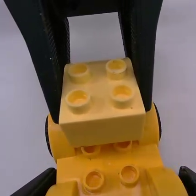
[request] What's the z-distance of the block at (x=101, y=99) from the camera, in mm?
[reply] 73 millimeters
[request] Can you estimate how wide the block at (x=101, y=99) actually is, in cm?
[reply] 3.2 centimeters
